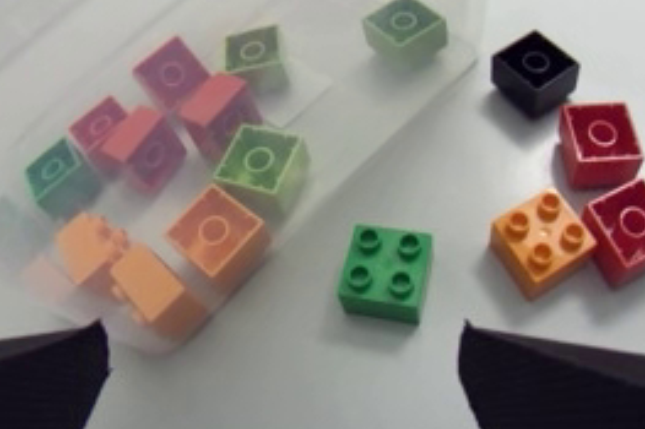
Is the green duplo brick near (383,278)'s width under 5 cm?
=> Yep
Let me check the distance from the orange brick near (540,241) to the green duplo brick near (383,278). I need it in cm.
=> About 6.2 cm
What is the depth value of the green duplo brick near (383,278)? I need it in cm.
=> About 20.5 cm
